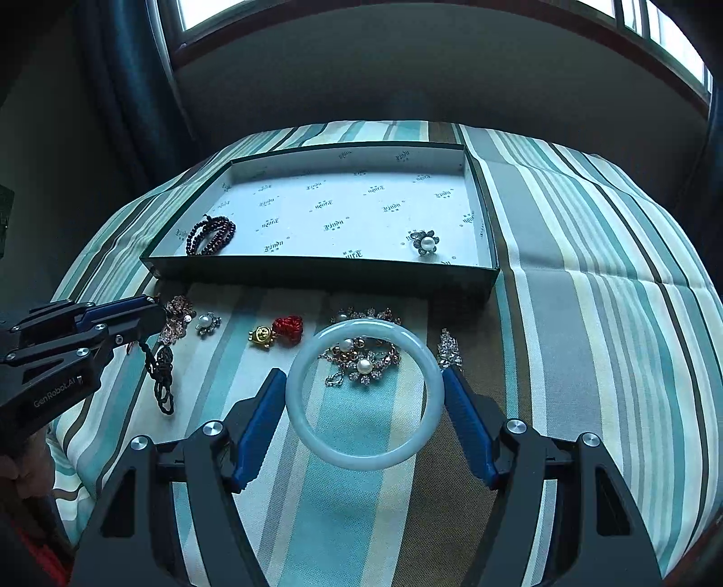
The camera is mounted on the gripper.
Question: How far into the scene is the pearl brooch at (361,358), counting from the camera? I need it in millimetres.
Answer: 166 mm

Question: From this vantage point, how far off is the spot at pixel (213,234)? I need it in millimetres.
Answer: 276 mm

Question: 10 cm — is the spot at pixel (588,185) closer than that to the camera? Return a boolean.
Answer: false

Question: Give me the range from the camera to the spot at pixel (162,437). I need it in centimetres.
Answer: 14.3 cm

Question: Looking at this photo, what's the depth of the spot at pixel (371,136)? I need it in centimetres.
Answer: 40.8 cm

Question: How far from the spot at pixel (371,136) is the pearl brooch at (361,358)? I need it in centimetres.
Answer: 39.7 cm

